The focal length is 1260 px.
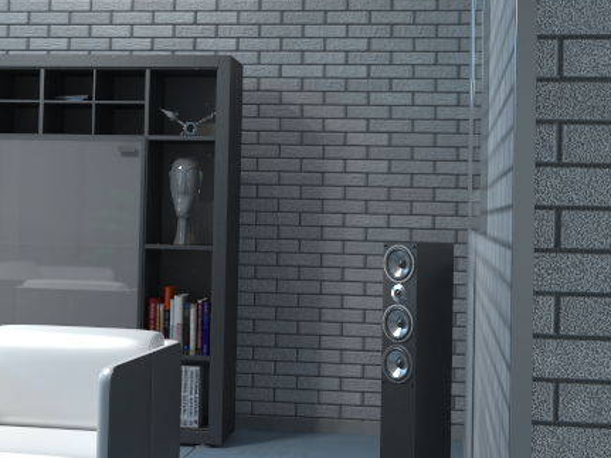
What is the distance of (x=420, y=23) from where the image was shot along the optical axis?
6626 mm

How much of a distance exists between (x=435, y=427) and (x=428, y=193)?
6.67 ft

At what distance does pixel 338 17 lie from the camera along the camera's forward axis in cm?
668

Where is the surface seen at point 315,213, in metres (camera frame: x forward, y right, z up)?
(6.69, 0.05, 0.08)

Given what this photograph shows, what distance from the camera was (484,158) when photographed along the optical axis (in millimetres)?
3580

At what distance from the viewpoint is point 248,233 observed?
674 centimetres

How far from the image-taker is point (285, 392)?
22.0 feet

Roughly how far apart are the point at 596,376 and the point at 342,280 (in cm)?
457

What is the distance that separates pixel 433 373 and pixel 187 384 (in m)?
1.77

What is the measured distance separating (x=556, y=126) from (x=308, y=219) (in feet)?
15.1

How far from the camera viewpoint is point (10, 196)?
6.27m

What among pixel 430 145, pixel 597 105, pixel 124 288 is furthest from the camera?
pixel 430 145

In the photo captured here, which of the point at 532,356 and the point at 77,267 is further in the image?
the point at 77,267

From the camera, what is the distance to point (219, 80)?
6141mm

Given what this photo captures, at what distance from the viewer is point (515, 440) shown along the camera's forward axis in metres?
2.13

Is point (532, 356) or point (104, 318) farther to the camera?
point (104, 318)

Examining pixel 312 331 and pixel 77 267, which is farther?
pixel 312 331

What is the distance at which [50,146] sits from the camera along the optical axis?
6248 mm

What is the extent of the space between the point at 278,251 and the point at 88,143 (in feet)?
3.91

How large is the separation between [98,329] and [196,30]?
8.57ft

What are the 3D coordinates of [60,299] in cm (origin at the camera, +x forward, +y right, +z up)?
(625, -122, -35)

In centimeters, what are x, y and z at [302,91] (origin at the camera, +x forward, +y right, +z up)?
(670, -2, 74)

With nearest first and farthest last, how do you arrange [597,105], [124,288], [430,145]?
[597,105] → [124,288] → [430,145]
